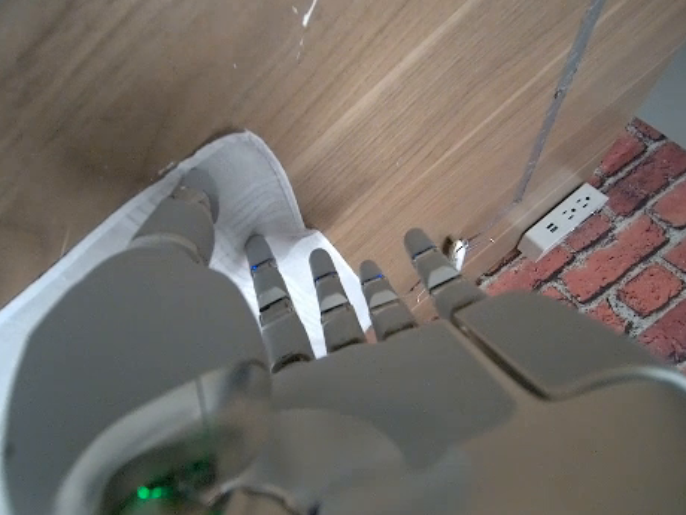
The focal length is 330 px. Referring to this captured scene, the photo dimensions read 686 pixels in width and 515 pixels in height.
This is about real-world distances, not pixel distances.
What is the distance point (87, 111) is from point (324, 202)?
0.134m

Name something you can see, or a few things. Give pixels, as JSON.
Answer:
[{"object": "handkerchief", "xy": [252, 194]}]

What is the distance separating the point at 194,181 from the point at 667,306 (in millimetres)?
825

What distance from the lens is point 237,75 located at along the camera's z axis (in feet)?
0.401

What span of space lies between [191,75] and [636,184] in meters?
0.884

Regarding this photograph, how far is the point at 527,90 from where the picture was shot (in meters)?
0.280

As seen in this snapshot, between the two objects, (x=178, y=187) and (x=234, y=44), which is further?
(x=178, y=187)

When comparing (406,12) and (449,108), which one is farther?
(449,108)

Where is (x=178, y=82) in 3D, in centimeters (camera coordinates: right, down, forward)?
(-5.8, -5.6, 11.0)

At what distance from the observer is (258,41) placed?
119 millimetres

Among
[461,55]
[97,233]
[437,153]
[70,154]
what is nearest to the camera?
[70,154]

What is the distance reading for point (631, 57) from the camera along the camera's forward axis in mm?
373

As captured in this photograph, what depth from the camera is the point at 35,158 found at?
0.313ft

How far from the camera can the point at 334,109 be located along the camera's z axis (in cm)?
16.5

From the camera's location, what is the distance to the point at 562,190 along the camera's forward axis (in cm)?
63.9

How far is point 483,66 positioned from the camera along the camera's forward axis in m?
0.221

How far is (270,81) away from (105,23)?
0.196ft

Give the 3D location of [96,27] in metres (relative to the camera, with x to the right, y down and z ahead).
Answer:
(-0.071, -0.060, 0.086)
